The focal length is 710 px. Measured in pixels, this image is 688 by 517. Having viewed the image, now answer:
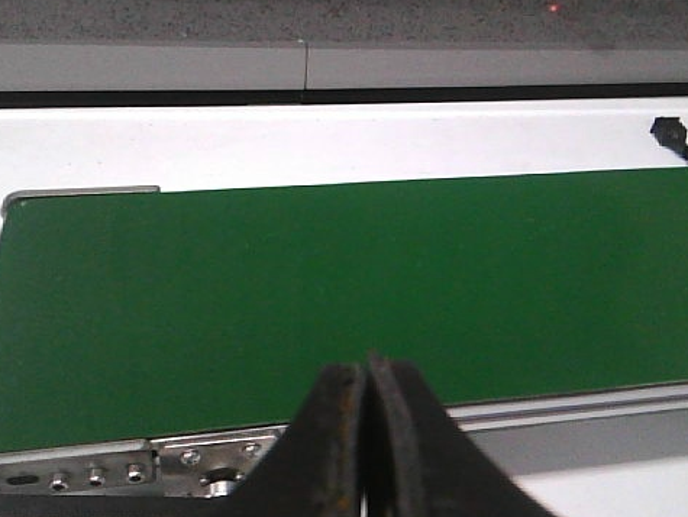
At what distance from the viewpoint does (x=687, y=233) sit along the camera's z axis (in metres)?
0.394

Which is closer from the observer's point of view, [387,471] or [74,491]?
[387,471]

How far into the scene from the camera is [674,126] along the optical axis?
0.571 metres

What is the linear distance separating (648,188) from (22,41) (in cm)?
43.4

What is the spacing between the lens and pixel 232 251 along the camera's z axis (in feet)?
1.193

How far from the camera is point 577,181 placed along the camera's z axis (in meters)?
0.420

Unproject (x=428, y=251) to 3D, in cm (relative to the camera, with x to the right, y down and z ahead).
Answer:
(4.4, -0.4, 37.2)

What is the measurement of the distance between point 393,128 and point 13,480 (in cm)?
38.0

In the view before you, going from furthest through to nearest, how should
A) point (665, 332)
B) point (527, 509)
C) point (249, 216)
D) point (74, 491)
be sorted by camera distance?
1. point (249, 216)
2. point (665, 332)
3. point (74, 491)
4. point (527, 509)

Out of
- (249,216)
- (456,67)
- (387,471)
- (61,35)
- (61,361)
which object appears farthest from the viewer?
(456,67)

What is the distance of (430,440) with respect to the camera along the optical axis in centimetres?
8.8

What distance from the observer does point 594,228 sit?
1.289 feet

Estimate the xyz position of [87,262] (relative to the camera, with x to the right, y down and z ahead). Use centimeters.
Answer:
(-12.5, 0.2, 35.2)

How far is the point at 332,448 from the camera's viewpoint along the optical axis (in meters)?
0.087

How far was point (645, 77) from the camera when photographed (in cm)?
61.7

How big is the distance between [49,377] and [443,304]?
0.180 m

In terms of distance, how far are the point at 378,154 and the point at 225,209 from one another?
7.39 inches

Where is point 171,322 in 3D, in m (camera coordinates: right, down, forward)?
(-0.079, 0.029, 0.330)

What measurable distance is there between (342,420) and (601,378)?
0.849ft

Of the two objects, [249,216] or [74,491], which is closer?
[74,491]

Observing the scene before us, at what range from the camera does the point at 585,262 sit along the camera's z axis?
37.3cm

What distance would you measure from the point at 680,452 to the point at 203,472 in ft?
0.825

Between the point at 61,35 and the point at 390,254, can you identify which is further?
the point at 61,35
